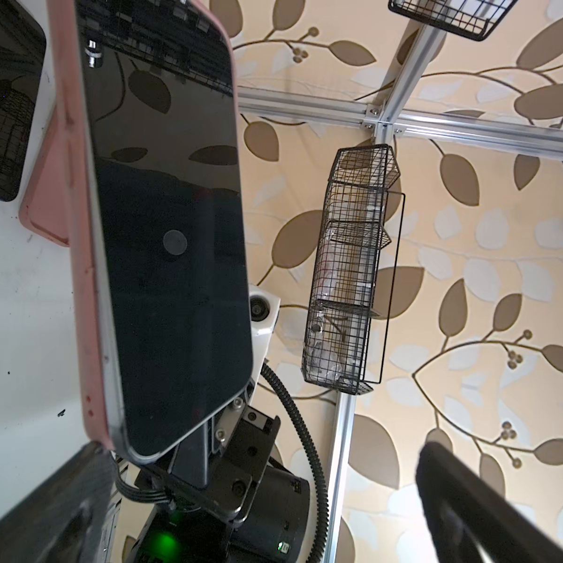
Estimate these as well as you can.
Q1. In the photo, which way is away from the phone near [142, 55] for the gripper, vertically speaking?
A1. down

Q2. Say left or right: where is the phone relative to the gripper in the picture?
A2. left

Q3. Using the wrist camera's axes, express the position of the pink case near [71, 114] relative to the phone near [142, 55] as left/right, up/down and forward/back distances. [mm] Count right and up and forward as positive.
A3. -16, -25, -13

